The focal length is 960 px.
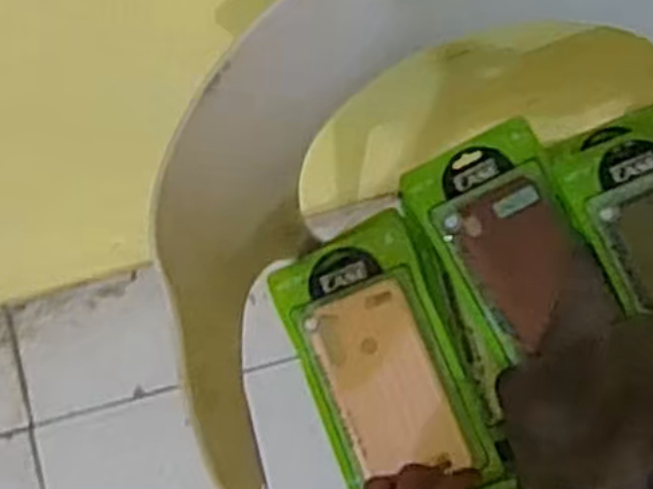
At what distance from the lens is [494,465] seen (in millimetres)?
707

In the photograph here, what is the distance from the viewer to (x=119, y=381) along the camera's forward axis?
1398 mm

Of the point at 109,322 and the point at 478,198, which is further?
the point at 109,322

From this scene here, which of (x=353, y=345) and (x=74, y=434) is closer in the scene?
(x=353, y=345)

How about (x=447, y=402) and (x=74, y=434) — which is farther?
(x=74, y=434)

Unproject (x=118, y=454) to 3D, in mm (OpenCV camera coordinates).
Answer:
(-297, 302, 1390)

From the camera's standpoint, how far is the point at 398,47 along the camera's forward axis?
0.67 meters

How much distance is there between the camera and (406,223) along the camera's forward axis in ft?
2.49

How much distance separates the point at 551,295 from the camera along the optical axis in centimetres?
72.2

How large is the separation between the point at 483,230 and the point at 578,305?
9.5cm

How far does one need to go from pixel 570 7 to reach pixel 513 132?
12.4 centimetres

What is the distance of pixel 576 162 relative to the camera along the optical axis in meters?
0.75

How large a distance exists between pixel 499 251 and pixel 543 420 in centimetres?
13.4

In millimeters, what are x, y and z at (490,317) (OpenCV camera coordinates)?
(126, 56, 732)

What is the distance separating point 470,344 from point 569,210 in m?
0.13

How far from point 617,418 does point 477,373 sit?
110 mm

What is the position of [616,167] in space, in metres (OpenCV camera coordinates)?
(0.226, -0.060, 0.736)

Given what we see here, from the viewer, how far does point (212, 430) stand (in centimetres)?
62.5

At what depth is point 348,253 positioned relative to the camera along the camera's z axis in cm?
76.3

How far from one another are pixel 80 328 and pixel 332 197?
42.8 centimetres

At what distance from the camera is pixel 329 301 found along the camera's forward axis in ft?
2.44
